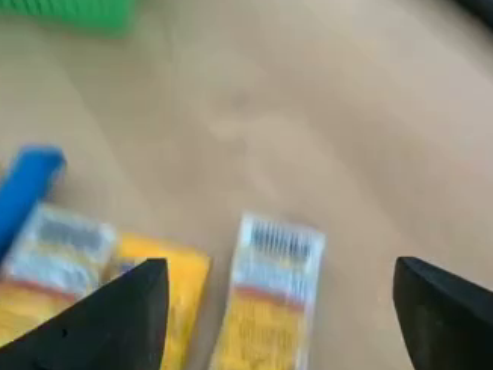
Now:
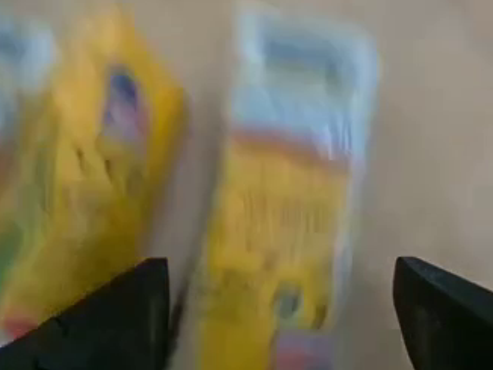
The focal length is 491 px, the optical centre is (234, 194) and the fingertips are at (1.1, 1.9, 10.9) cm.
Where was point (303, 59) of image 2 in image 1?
[278, 243]
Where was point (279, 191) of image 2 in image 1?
[262, 323]
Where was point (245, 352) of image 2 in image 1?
out of view
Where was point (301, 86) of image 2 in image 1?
[276, 260]
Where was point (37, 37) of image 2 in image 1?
[105, 229]
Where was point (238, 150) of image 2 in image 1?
[238, 298]
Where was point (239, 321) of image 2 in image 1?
out of view
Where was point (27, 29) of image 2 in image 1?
[100, 227]
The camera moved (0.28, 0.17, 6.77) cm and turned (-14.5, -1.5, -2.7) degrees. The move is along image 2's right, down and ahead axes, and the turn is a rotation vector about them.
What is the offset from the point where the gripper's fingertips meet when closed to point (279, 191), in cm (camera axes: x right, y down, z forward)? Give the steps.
In image 1: (262, 323)
Lens distortion: small
With the camera's turn undone = (262, 323) rotated by (14.5, 1.5, 2.7) degrees = (271, 197)
Disparity in x = 271 - 279 = -8 px, too small to triangulate
Depth: about 9.9 cm
Right of the camera = (x - centre x) * depth / focal length = (279 - 234) * 9.9 / 491 = 0.9 cm
Down from the camera = (y - centre y) * depth / focal length = (191 - 194) * 9.9 / 491 = -0.1 cm
Offset = (right, down, depth) - fingertips = (0.9, -0.1, 9.9) - (1.1, 1.9, 10.9) = (-0.2, -2.0, -1.0) cm
Between the fingers? no
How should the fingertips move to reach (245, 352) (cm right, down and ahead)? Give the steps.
In image 1: out of view, so can't triangulate
Depth: about 9.0 cm
Right of the camera = (x - centre x) * depth / focal length = (245 - 234) * 9.0 / 491 = 0.2 cm
Down from the camera = (y - centre y) * depth / focal length = (352 - 194) * 9.0 / 491 = 2.9 cm
Offset = (right, down, depth) - fingertips = (0.2, 2.9, 9.0) - (1.1, 1.9, 10.9) = (-0.9, 1.0, -1.9) cm
Between the fingers? yes
